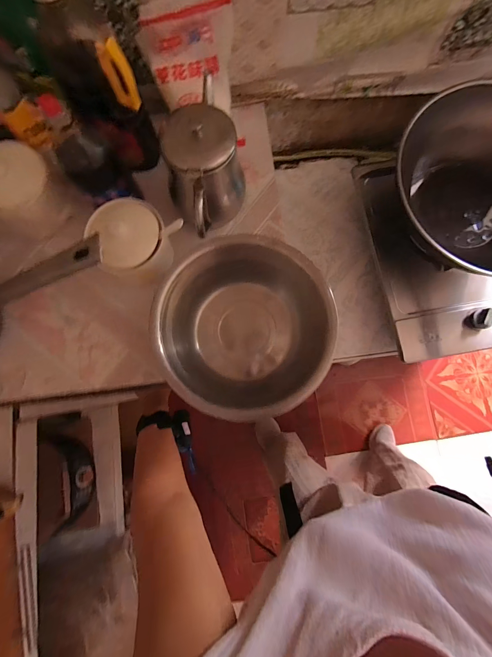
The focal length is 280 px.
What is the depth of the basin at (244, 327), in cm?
41.2
